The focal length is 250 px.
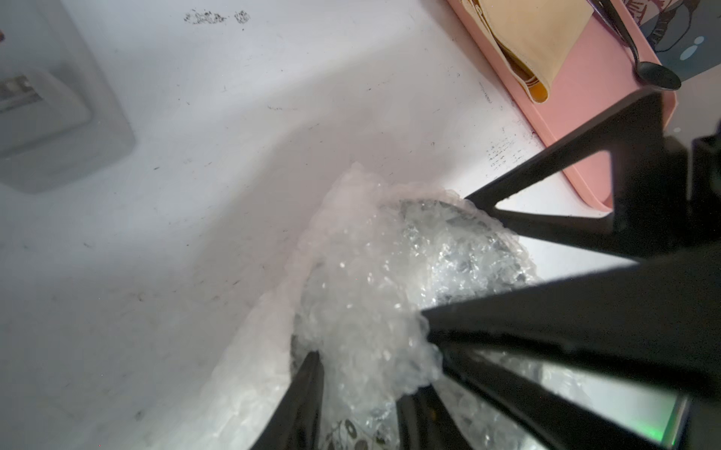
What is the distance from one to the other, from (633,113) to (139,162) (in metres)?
0.211

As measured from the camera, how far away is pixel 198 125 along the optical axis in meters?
0.144

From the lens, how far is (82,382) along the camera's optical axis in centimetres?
11.0

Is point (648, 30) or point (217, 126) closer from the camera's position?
point (217, 126)

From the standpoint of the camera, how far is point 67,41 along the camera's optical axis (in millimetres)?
129

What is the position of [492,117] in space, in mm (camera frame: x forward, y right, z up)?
(227, 120, 87)

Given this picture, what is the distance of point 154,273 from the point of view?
0.125 metres

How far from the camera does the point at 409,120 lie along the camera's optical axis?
0.642 feet

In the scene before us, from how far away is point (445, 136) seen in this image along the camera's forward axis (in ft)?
0.672

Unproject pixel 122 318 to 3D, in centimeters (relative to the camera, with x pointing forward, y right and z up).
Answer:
(11.8, -11.1, -4.3)

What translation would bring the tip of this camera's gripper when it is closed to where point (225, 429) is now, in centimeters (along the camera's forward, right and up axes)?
(2.9, -6.6, -4.7)

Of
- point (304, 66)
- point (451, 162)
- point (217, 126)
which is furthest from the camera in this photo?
point (451, 162)

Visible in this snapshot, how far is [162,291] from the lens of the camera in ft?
0.411

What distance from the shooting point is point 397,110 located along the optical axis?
193 millimetres

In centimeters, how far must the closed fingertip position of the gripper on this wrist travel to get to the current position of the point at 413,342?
2.8

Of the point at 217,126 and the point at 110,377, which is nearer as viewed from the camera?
the point at 110,377

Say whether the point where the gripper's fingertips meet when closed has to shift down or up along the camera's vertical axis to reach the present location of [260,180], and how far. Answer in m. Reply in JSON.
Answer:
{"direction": "up", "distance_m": 0.073}

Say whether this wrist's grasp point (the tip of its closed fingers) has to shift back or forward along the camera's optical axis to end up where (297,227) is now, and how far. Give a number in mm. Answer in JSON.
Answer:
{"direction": "forward", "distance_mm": 57}

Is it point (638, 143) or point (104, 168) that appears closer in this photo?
point (638, 143)

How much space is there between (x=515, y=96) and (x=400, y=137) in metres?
0.132

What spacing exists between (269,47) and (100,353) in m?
0.182

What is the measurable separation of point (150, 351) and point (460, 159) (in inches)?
8.91

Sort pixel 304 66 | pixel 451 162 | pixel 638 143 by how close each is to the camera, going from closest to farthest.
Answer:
pixel 638 143 → pixel 304 66 → pixel 451 162

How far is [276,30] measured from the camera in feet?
0.561

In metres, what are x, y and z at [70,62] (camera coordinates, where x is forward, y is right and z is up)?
(0.128, -0.148, 0.075)

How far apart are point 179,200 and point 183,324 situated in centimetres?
6.0

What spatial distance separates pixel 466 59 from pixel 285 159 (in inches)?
7.50
